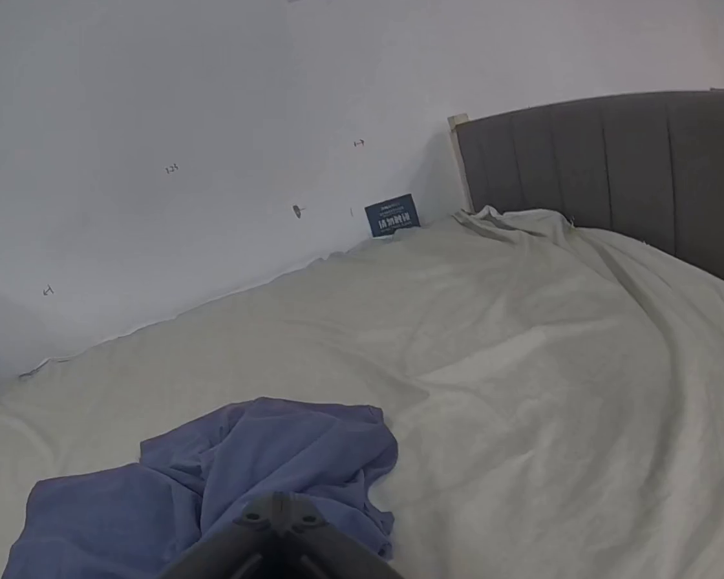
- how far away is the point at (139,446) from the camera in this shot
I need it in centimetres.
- approximately 44.3 centimetres
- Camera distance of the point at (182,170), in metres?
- approximately 1.066 metres
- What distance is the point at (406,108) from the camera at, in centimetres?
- approximately 119.9 centimetres
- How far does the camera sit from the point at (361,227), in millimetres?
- approximately 1267 millimetres
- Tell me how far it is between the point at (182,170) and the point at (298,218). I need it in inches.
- approximately 16.5 inches
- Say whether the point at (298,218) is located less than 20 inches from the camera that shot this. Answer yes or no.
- no
